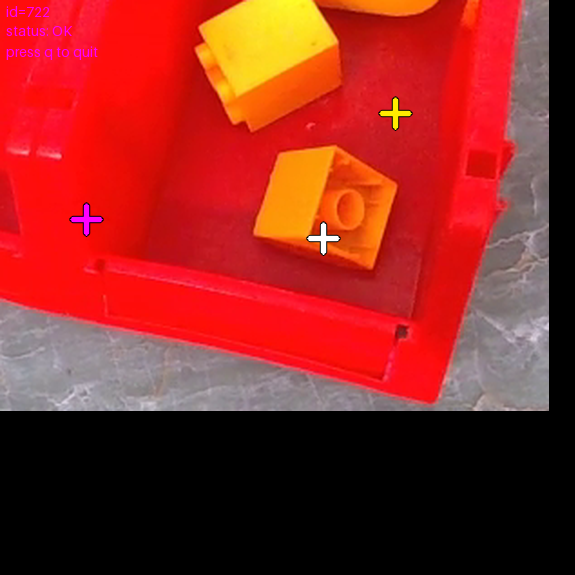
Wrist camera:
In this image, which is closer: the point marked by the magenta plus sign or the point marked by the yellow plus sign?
The point marked by the magenta plus sign
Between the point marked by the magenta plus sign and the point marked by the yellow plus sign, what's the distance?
4.7 inches
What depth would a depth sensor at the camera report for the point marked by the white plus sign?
9.0 inches
